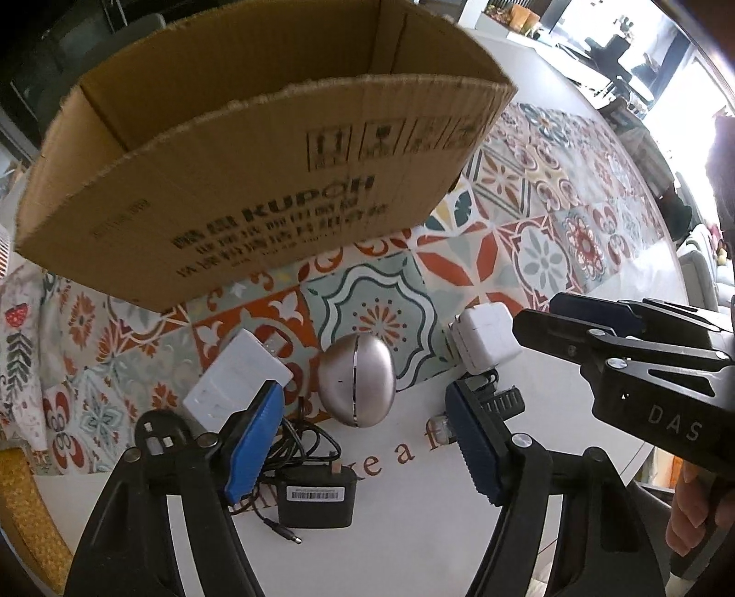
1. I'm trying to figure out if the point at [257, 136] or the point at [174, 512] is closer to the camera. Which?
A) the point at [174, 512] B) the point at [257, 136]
B) the point at [257, 136]
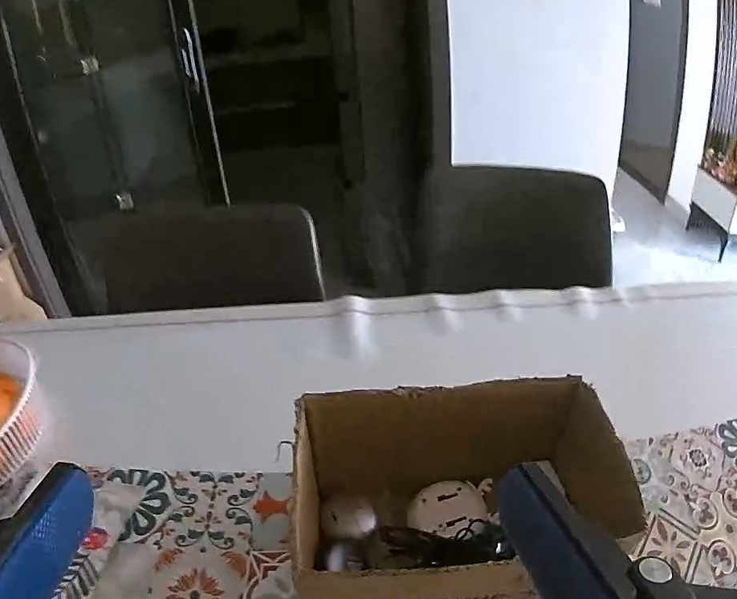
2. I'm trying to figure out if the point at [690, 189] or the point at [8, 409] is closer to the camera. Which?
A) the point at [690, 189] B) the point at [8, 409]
B) the point at [8, 409]
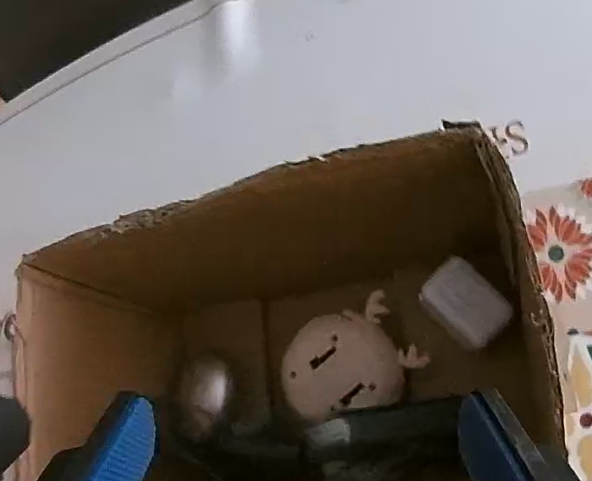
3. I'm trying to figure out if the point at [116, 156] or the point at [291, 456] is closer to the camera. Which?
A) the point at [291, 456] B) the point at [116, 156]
A) the point at [291, 456]
